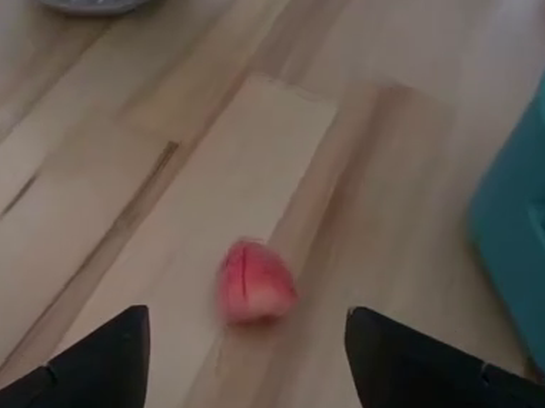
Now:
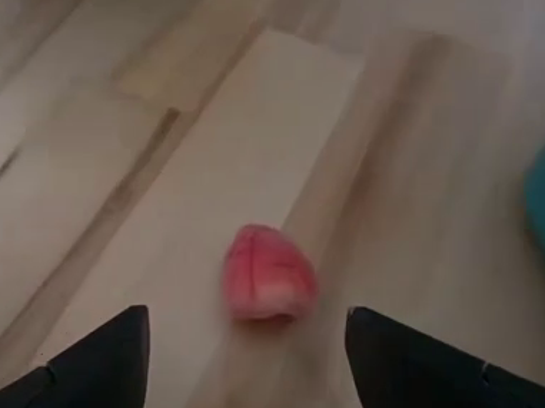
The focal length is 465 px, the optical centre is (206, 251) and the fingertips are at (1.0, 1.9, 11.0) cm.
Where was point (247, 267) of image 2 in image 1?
[240, 275]
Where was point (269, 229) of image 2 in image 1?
[258, 243]
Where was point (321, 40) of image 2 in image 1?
[300, 84]
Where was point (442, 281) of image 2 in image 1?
[402, 289]
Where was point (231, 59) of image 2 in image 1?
[223, 99]
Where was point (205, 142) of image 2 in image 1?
[201, 170]
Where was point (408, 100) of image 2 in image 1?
[372, 140]
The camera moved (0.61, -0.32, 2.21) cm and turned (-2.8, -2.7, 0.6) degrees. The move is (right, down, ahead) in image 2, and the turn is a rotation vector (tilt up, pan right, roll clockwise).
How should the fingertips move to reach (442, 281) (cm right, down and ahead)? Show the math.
Same point in image 1: (402, 289)
Lens distortion: small, but the shift is too small to rely on once the turn is undone
Estimated depth ~ 13.2 cm
Right of the camera = (x - centre x) * depth / focal length = (442 - 206) * 13.2 / 465 = 6.7 cm
Down from the camera = (y - centre y) * depth / focal length = (281 - 251) * 13.2 / 465 = 0.9 cm
From the fingertips = (right, down, depth) - fingertips = (6.7, 0.9, 13.2) - (1.0, 1.9, 11.0) = (5.7, -1.0, 2.2) cm
Is that point where the fingertips would close? no
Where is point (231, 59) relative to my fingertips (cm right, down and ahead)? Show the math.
Same point in image 1: (223, 99)
Lens distortion: small
Without the rotation = (223, 99) rotated by (2.8, 2.7, -0.6) degrees = (244, 73)
Shift in y = 73 - 59 = 14 px
Pixels from centre = 73 - 251 = -178 px
Depth = (focal length * move down - pixels from centre * move ahead) / shift = (465 * (-0.32) - (-178) * 2.21) / 14 = (-148.8 - (-393.38)) / 14 = 244.58 / 14 = 17.5 cm
Right of the camera = (x - centre x) * depth / focal length = (231 - 206) * 17.5 / 465 = 0.9 cm
Down from the camera = (y - centre y) * depth / focal length = (59 - 251) * 17.5 / 465 = -7.2 cm
From the fingertips = (right, down, depth) - fingertips = (0.9, -7.2, 17.5) - (1.0, 1.9, 11.0) = (-0.1, -9.1, 6.5) cm
Is that point where the fingertips would close? no
